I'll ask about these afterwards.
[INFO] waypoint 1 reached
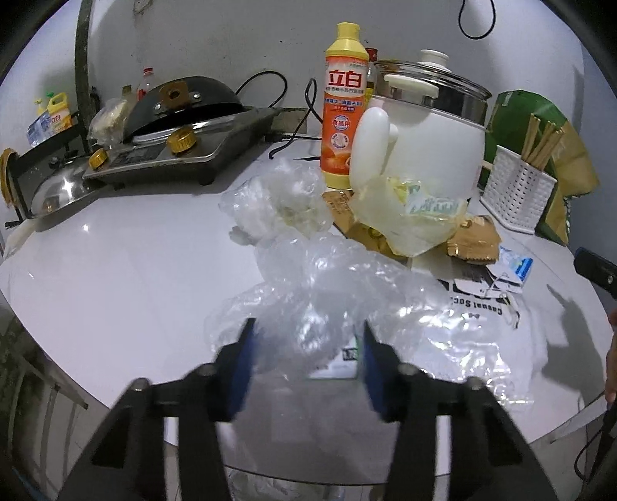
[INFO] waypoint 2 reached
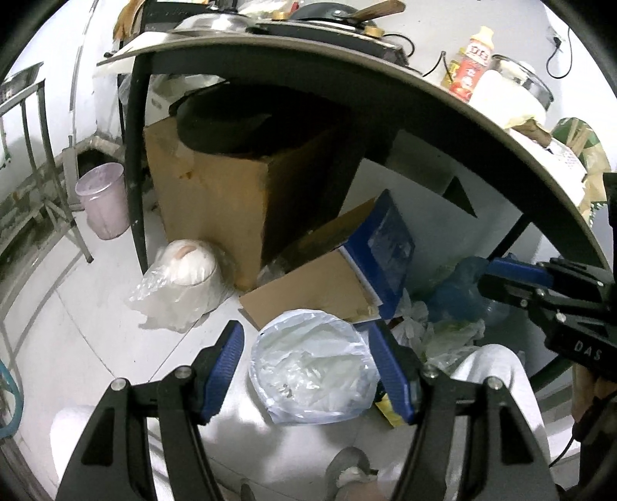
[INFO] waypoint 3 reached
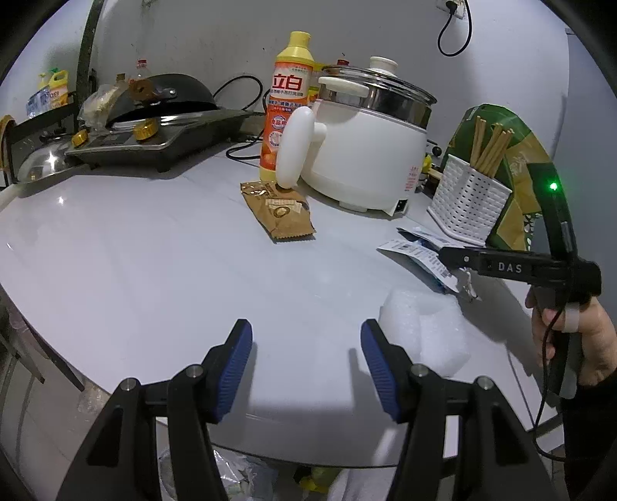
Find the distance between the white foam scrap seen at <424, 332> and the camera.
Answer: ~0.137 metres
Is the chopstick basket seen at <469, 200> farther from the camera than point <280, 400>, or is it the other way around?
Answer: the chopstick basket seen at <469, 200>
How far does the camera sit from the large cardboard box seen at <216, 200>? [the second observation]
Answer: ~0.534 metres
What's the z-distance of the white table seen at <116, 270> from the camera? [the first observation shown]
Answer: ~0.191 metres
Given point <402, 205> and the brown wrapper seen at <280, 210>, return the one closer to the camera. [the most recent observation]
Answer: the brown wrapper seen at <280, 210>
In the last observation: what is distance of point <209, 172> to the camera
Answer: ~0.343 metres
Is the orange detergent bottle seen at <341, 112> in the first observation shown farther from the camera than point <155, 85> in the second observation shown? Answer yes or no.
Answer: no
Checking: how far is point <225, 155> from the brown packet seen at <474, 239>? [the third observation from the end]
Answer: ~0.337 metres
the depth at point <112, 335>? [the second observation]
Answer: ~0.548 metres
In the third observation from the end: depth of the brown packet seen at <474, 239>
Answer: ~0.134 metres
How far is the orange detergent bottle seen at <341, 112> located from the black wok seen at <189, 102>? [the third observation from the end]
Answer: ~0.299 metres
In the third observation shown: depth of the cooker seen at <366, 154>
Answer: ~0.246 metres
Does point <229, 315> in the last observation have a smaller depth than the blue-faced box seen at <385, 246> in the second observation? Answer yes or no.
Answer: yes
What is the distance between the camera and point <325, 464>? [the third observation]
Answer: ~0.090 metres
